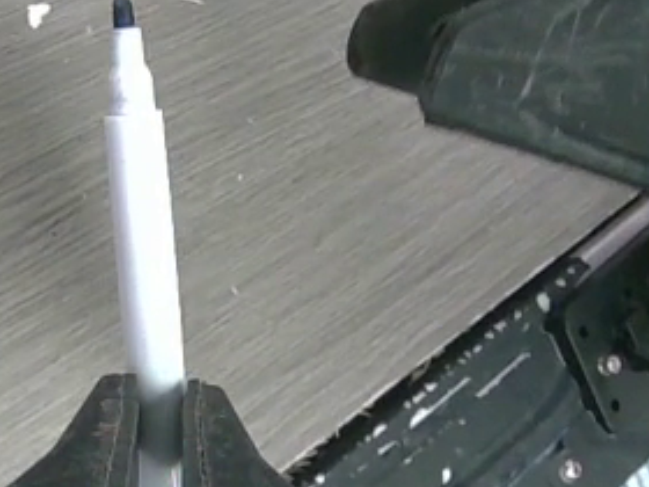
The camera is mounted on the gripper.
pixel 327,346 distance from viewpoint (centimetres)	36.9
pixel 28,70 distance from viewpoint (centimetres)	30.5
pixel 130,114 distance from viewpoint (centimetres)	12.9
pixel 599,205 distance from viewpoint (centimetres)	49.0
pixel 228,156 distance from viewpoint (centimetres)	35.2
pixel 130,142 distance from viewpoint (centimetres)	13.0
